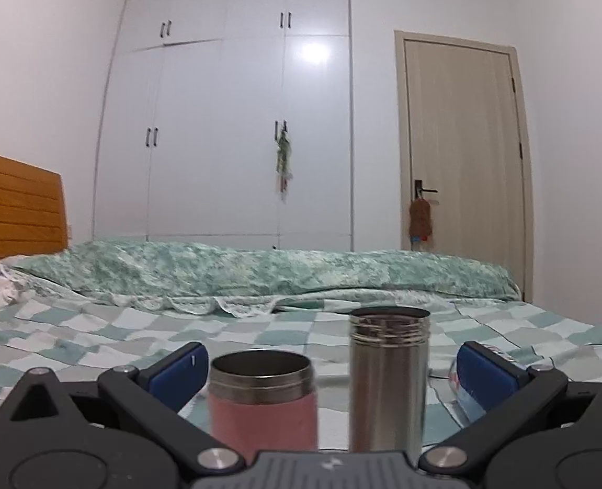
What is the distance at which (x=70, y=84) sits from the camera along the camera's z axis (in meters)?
1.997

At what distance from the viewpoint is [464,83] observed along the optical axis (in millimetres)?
2291

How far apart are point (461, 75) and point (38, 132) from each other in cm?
265.1

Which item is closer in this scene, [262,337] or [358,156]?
[262,337]

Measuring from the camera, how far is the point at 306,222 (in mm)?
2329

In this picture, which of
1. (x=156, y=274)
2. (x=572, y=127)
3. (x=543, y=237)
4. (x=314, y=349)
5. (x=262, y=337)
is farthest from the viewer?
(x=543, y=237)

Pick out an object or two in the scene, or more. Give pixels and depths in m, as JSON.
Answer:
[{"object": "tall steel cup", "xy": [388, 376], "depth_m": 0.258}, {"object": "shorter pink cup", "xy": [262, 405], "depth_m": 0.239}]

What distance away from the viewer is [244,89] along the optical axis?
2360 mm

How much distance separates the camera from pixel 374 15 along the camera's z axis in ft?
7.628

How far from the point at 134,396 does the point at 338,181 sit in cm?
229.6

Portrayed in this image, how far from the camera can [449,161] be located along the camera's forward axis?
2.293 meters

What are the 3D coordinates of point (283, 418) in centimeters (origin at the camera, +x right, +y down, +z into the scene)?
(-1.3, 11.6, 24.3)

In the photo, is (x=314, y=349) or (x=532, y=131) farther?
(x=532, y=131)

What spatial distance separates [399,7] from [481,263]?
204.8 centimetres

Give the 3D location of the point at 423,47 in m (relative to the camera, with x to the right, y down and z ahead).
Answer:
(0.802, -1.338, 2.306)

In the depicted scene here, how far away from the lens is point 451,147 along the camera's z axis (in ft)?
7.524

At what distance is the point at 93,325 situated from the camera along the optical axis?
833mm

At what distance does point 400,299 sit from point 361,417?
830 mm
